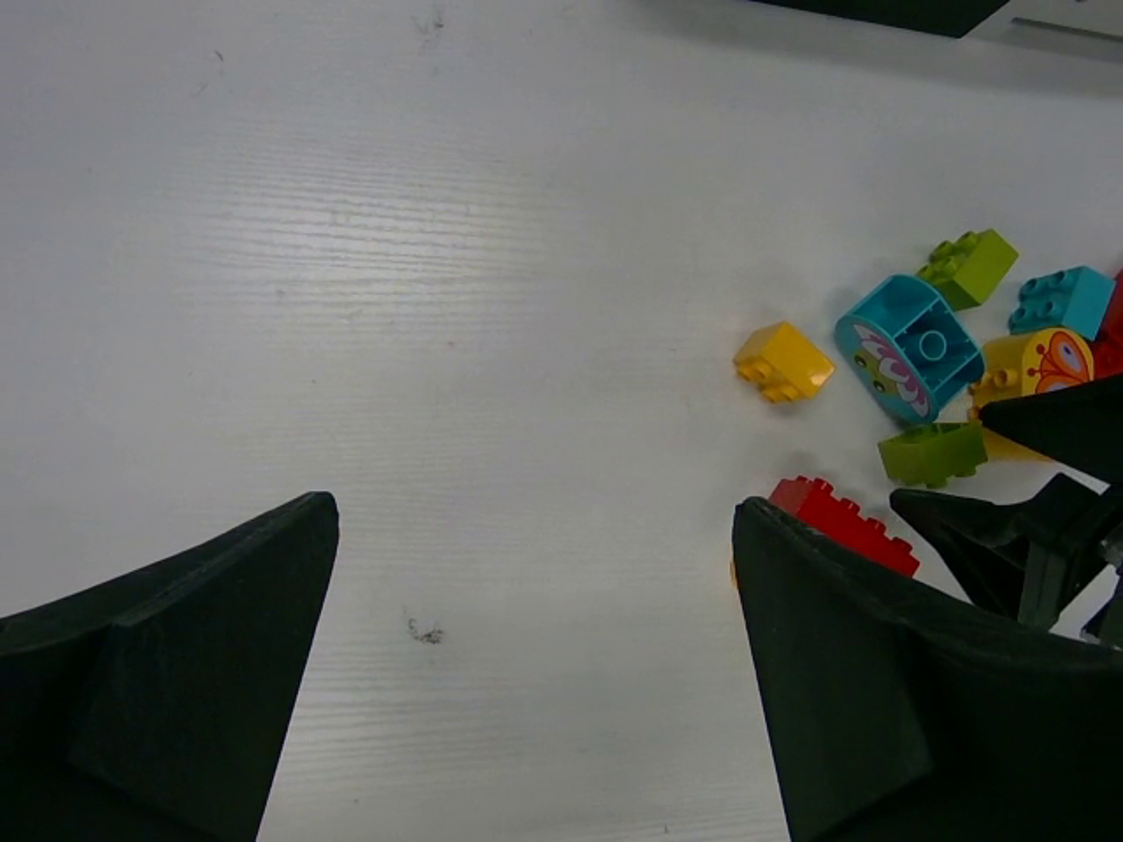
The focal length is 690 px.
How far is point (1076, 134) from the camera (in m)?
0.35
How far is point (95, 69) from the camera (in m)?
0.28
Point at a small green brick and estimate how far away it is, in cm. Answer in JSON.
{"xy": [965, 267], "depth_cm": 30.8}
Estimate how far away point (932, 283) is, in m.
0.32
